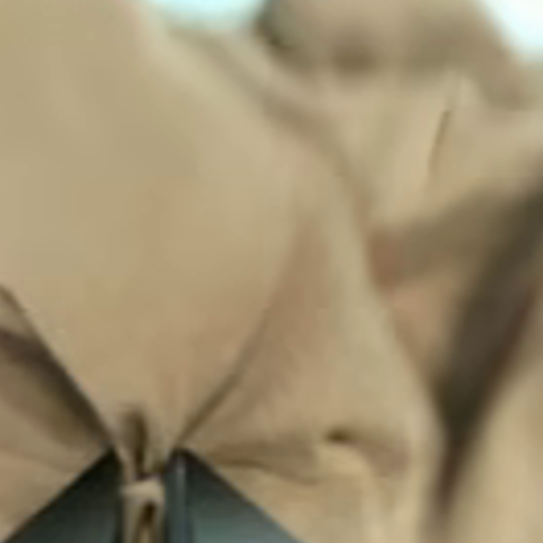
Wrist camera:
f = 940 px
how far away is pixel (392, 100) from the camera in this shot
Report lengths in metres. 0.265m
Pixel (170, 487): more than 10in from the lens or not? No
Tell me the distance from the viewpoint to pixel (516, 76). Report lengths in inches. 10.7in
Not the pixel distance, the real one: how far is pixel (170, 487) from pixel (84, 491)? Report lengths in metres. 0.019m
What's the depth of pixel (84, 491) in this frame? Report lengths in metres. 0.164m
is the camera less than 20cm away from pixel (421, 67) No
